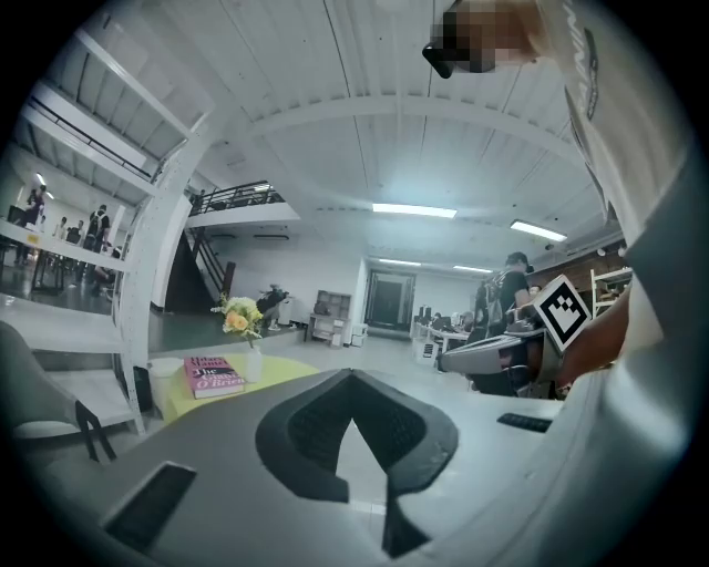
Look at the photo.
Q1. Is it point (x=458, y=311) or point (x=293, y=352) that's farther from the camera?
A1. point (x=458, y=311)

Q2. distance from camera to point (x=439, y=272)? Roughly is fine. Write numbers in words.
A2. twenty-one feet

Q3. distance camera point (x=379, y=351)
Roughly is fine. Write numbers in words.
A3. thirteen feet

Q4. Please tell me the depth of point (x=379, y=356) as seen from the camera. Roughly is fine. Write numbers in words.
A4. twelve feet

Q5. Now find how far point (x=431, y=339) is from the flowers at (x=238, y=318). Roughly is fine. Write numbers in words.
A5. fifteen feet

